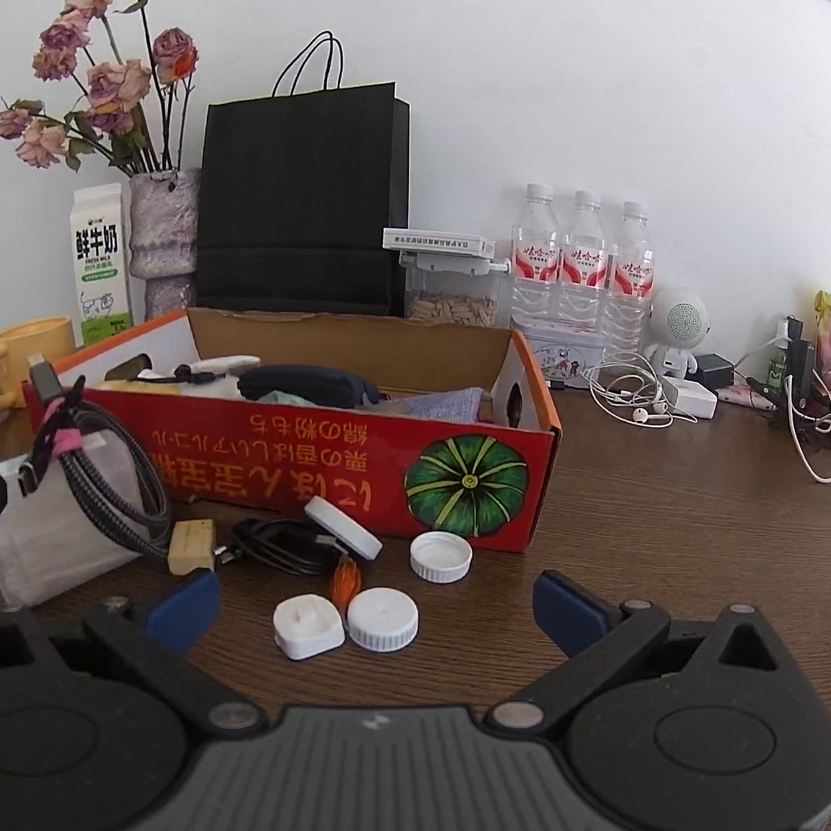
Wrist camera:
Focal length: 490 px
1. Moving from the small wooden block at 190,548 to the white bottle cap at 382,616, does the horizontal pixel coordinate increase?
yes
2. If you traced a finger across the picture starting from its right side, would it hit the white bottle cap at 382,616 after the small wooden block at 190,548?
no
